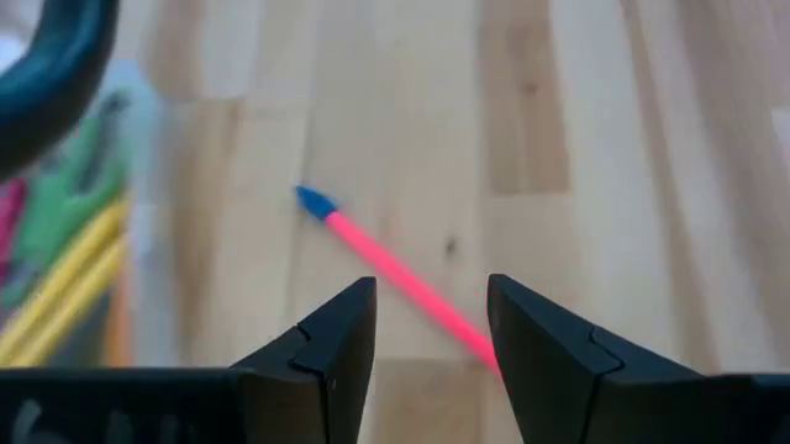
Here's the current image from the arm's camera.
(1) Tell me which way the green-handled scissors at x=80, y=174 should move sideways to be centred in the frame.
Solution: right
(2) If the gripper were moved to the right, would it end up farther from the pink pencil at x=316, y=202? Write 1 for yes and 0 for no.
Solution: 1
(3) If the gripper were moved 20 cm forward, would its fingertips pass beyond the green-handled scissors at x=80, y=174? Write 1 for yes and 0 for no.
Solution: 1
